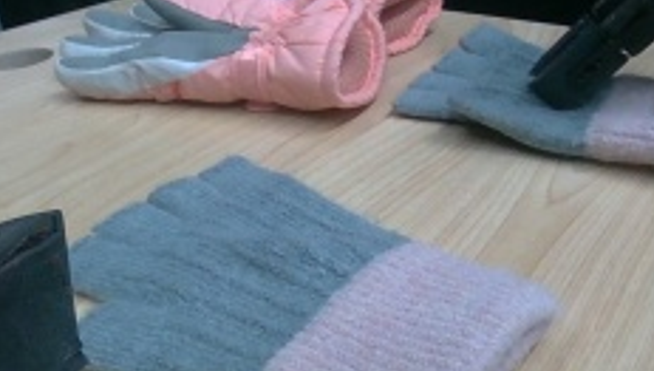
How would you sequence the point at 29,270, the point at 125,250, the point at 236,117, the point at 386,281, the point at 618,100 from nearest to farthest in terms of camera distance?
the point at 29,270 → the point at 386,281 → the point at 125,250 → the point at 618,100 → the point at 236,117

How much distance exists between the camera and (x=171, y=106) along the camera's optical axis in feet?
1.163

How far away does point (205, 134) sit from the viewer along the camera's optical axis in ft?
1.050

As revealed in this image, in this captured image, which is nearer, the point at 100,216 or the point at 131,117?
the point at 100,216

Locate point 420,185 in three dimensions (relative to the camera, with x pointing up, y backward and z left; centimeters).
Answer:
(0.0, -26.6, -4.0)

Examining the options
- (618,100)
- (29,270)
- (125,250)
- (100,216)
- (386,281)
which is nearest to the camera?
(29,270)

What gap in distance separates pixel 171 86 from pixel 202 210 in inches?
5.20

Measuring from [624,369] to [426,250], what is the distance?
0.215 ft

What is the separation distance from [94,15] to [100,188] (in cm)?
18.3

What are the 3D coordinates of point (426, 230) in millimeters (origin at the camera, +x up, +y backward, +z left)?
(-18, -236, -38)

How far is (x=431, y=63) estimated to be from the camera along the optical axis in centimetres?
39.7

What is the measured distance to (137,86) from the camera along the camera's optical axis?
1.147 feet

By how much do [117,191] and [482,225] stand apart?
0.157 meters

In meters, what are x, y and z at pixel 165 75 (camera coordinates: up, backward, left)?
(0.060, -0.340, 0.089)

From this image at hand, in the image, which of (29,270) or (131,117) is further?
(131,117)

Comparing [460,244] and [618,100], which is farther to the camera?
[618,100]

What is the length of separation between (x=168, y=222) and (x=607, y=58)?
206 mm

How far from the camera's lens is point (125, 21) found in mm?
399

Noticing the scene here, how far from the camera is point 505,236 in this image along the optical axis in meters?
0.230

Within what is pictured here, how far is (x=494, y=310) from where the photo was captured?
16.5 centimetres

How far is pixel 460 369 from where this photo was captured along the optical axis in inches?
5.85

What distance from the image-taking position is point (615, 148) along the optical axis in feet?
0.883

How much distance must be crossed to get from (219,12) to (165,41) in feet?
0.125
